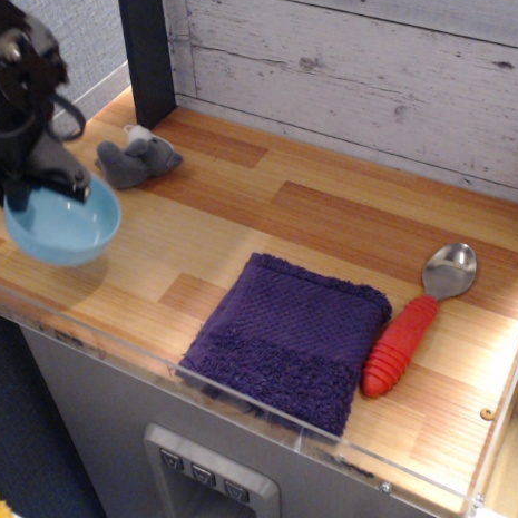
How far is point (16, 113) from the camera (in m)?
0.352
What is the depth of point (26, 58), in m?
0.309
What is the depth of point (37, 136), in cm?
40.0
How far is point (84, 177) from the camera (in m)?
0.401
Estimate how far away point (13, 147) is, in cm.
37.3
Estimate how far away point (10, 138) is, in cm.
36.4
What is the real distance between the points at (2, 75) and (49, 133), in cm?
10.6
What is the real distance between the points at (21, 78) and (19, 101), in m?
0.013
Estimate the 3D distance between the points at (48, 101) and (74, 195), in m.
0.059
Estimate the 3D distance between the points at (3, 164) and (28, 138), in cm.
2.3
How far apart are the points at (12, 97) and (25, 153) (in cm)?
7.3
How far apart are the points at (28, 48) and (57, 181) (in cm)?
12.2
